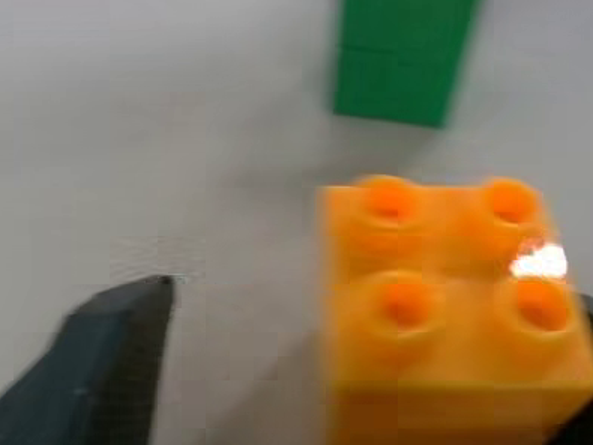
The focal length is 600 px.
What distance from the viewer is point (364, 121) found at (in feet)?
0.513

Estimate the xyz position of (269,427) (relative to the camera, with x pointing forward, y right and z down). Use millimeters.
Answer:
(99, -5, 35)

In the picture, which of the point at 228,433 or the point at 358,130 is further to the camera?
the point at 358,130

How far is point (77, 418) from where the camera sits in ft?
0.200

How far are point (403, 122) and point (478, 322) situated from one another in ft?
0.298

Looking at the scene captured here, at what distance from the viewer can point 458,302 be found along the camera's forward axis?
0.075 metres

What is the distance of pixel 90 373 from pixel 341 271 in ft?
0.112

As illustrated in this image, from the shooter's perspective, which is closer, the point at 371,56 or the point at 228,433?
the point at 228,433

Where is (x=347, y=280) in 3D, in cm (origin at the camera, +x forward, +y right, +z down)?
(7.8, 0.7, 0.8)

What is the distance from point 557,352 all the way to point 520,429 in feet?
0.045

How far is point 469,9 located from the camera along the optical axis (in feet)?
0.433

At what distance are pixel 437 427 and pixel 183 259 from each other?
0.221ft

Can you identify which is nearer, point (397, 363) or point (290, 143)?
point (397, 363)

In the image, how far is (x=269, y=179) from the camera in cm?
14.2

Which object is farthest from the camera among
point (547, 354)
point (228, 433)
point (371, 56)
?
point (371, 56)

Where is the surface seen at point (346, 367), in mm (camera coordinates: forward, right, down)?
(70, 6, 17)

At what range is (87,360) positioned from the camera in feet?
0.225

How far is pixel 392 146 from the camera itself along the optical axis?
0.489 feet

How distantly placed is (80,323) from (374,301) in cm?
3.8

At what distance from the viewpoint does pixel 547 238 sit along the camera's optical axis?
0.080 metres

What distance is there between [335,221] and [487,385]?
1.20 inches

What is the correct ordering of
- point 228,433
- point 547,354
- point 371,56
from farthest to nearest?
point 371,56 > point 228,433 > point 547,354

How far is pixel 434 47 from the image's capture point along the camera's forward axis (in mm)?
139
